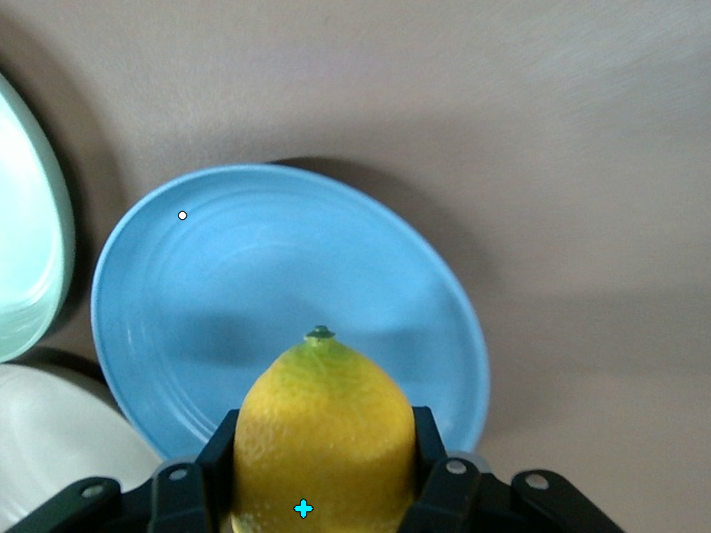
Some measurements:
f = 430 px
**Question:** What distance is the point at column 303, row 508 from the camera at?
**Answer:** Close to 119 mm.

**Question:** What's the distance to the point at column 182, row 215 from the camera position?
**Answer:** 203 mm, roughly.

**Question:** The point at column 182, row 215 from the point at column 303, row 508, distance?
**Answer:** Looks like 141 mm.

